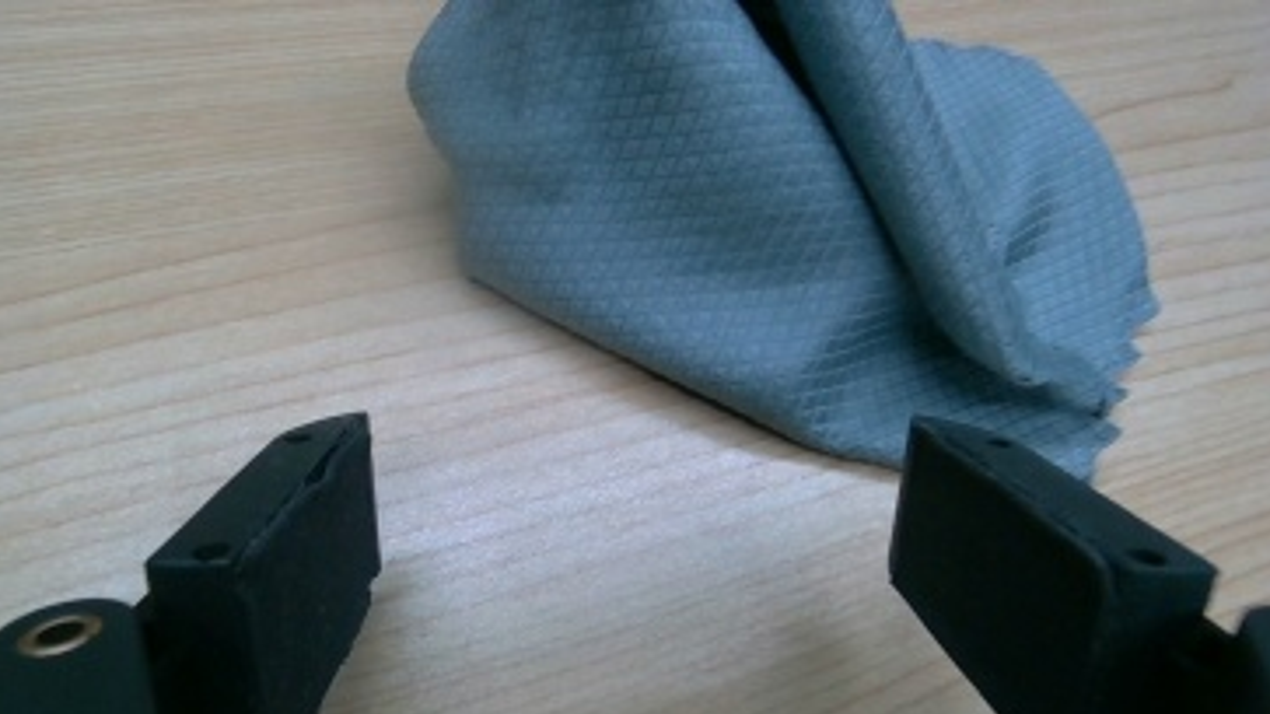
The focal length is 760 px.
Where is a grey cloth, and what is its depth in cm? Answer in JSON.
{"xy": [795, 201], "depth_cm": 11.8}
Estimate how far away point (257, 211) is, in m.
0.144
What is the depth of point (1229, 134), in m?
0.186
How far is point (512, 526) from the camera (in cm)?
11.5
